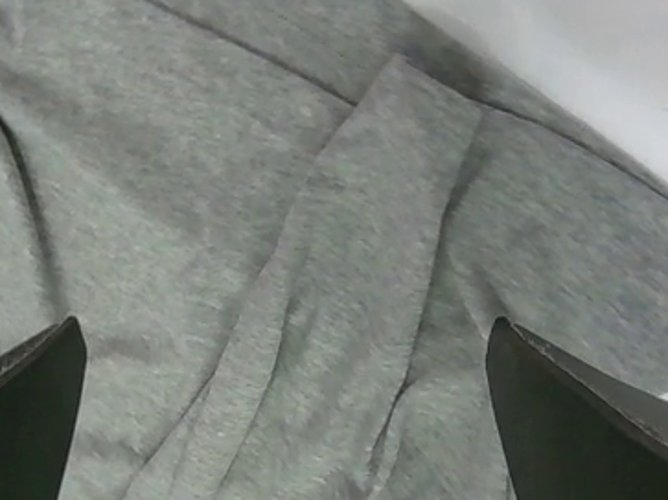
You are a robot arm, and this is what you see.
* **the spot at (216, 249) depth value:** 28.9cm
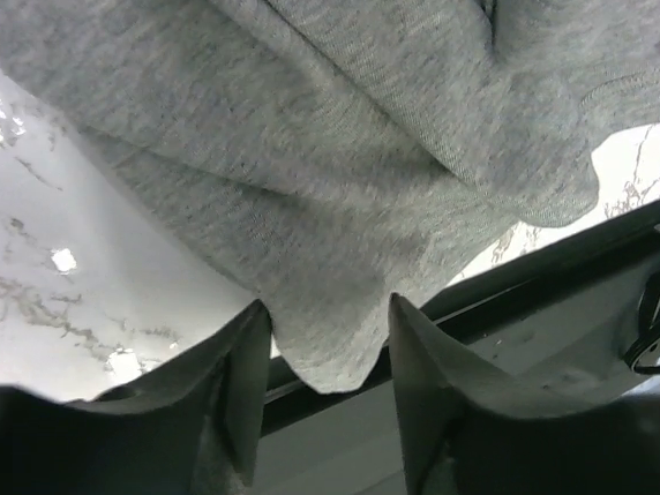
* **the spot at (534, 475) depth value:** 5.0cm
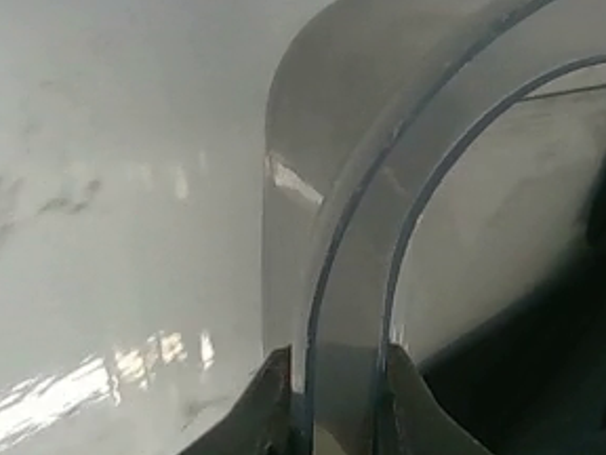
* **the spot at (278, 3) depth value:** 16.9cm
